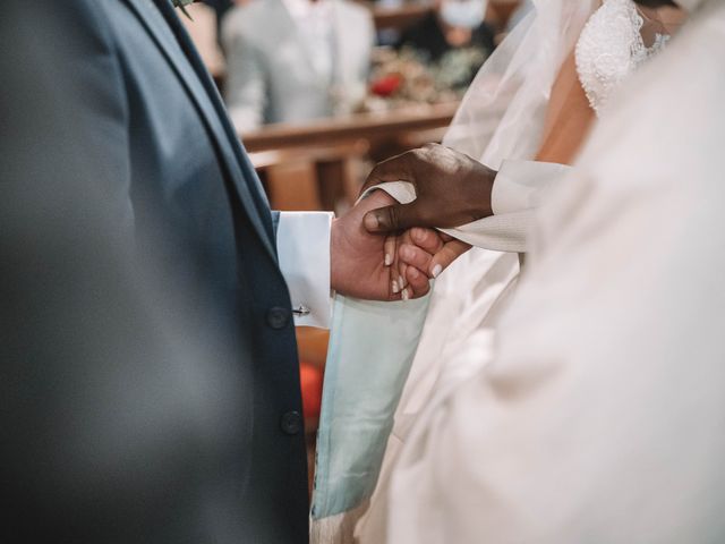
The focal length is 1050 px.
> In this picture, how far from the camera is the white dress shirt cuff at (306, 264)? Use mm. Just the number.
830
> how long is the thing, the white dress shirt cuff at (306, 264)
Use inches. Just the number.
3.5
